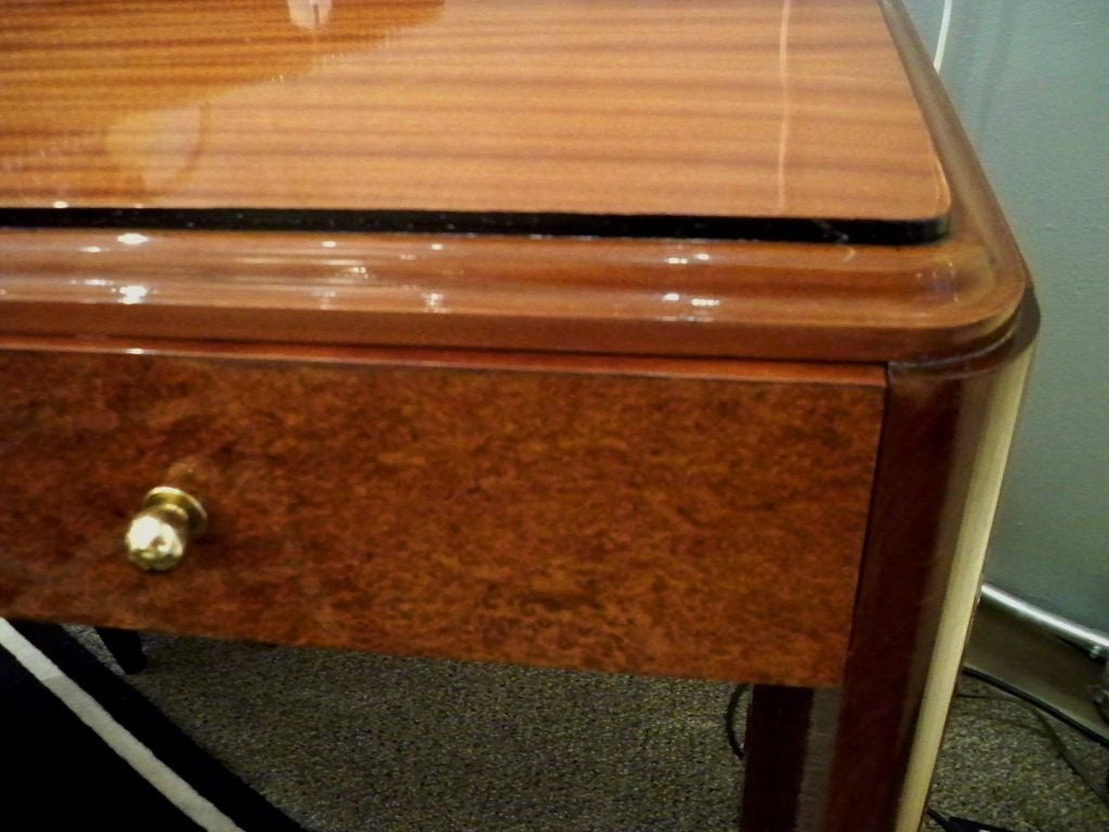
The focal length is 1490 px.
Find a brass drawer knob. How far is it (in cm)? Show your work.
Position in the image: (165, 529)
Edge pixels: (137, 566), (190, 495)
Size in pixels = sqrt((190 - 137)**2 + (566 - 495)**2) = 89 px
True size ~ 2.9 cm
Depth = focal length * true size / size in pixels = 1490 * 2.9 / 89 = 48.6 cm
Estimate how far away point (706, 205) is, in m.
0.463
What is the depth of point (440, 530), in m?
0.489
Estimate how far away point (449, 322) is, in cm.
45.9
